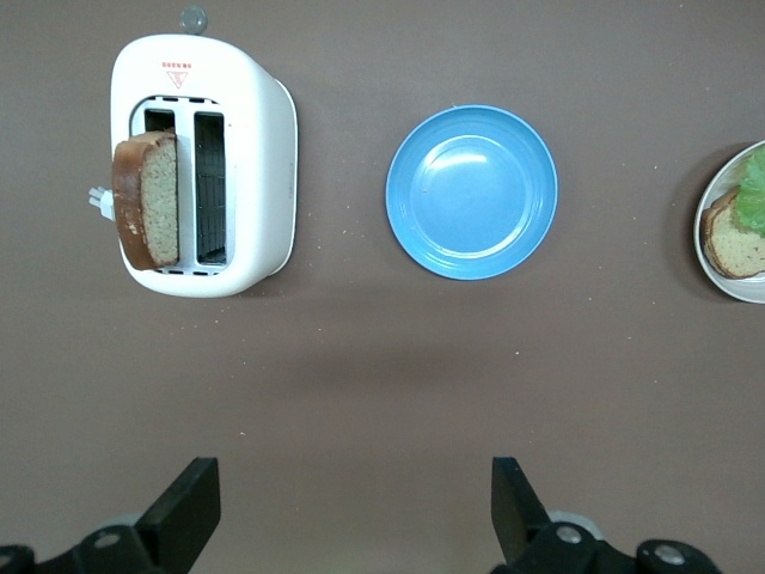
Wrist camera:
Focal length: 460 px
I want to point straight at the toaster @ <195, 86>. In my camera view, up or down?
Up.
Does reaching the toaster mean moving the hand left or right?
Left.
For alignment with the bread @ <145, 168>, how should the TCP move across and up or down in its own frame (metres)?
Left 0.165 metres and up 0.137 metres.
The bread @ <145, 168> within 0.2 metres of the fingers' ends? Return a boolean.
False
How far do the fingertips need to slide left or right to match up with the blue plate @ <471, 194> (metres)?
Right 0.110 metres.
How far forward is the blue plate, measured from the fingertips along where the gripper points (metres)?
0.398 metres.
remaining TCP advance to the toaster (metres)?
0.231 metres.
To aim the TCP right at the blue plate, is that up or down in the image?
Up.
